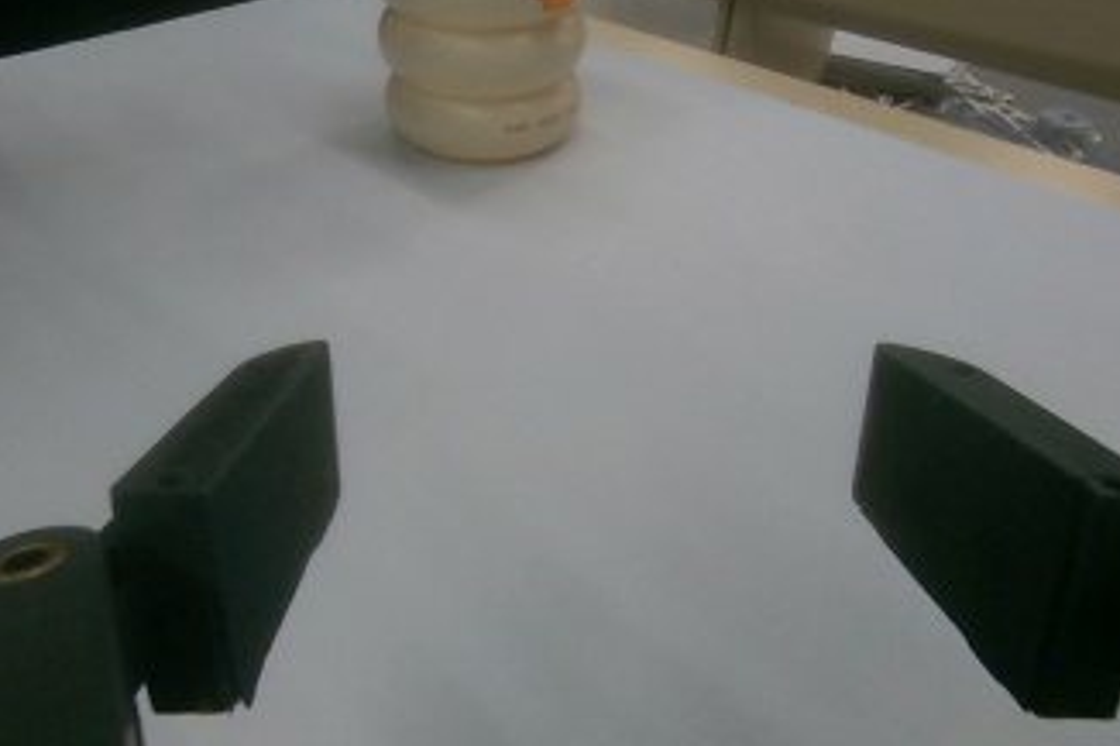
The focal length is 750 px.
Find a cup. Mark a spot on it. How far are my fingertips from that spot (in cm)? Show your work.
Where the fingertips would meet: pixel (587, 376), depth ≈ 11.2 cm
Cup: pixel (482, 25), depth ≈ 33.2 cm
Ahead = object depth - fingertip depth = 33.2 - 11.2 = 22.0 cm
Right of the fingertips ≈ -2.9 cm
Down from the fingertips ≈ -14.3 cm
Straight-line distance = sqrt(ahead^2 + right^2 + down^2) = sqrt(22.0^2 + (-2.9)^2 + (-14.3)^2) = 26.4 cm
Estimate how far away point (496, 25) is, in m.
0.332
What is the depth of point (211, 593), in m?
0.068
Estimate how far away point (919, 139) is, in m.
0.447
